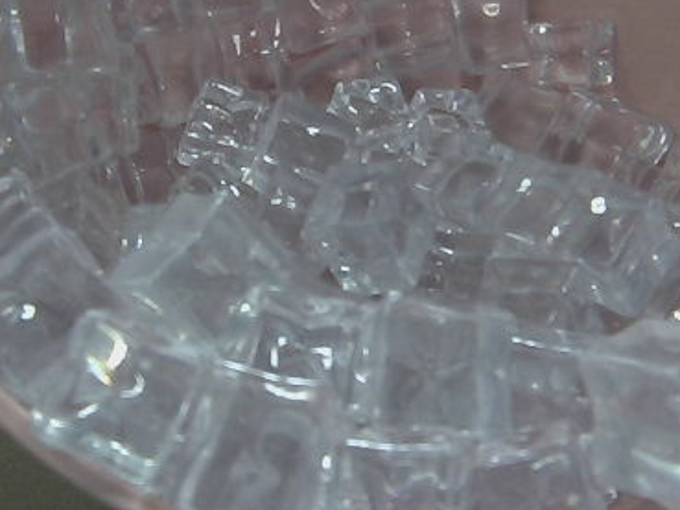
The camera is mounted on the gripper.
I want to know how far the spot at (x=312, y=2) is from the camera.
The spot at (x=312, y=2) appears at a camera distance of 23.0 cm.

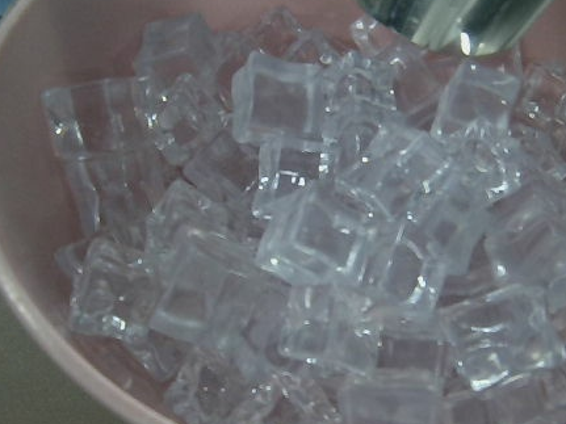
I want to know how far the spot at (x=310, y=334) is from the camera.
The spot at (x=310, y=334) appears at a camera distance of 14.6 cm.

